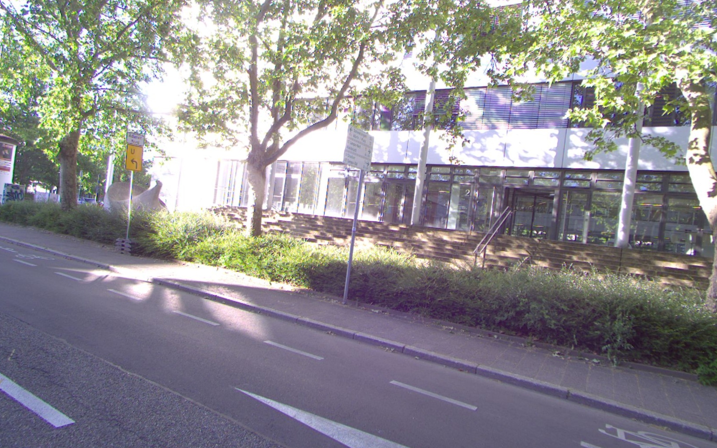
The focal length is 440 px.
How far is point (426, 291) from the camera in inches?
344

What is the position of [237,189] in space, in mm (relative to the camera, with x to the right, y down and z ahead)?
(-8525, -2350, 30663)

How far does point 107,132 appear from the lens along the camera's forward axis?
68.5 ft

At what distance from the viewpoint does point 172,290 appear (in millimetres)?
9051

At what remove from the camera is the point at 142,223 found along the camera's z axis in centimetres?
1353

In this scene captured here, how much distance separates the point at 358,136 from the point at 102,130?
14.4 meters

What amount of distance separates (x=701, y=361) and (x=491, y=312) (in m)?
3.04

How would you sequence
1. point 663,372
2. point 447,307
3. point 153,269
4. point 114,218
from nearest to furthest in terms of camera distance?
1. point 663,372
2. point 447,307
3. point 153,269
4. point 114,218

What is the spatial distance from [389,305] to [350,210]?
18809 mm

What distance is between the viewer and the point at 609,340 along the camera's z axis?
6834 mm

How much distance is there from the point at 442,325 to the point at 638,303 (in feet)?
10.4

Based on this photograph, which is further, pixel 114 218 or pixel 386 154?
pixel 386 154

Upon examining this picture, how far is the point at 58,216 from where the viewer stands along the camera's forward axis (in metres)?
16.2

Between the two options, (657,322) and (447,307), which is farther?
(447,307)

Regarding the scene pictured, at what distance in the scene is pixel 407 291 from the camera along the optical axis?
8.80 m

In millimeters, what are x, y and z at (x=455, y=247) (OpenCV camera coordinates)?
(3511, 816, 15985)

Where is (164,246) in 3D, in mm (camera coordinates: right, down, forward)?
(-5577, 617, 12387)

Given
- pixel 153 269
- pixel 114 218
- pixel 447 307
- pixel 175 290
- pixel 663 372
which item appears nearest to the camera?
pixel 663 372

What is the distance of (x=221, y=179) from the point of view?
3102 cm

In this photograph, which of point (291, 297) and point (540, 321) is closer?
point (540, 321)

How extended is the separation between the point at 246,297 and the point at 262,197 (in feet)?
12.3

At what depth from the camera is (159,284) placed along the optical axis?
9.47m

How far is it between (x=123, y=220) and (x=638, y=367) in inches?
534
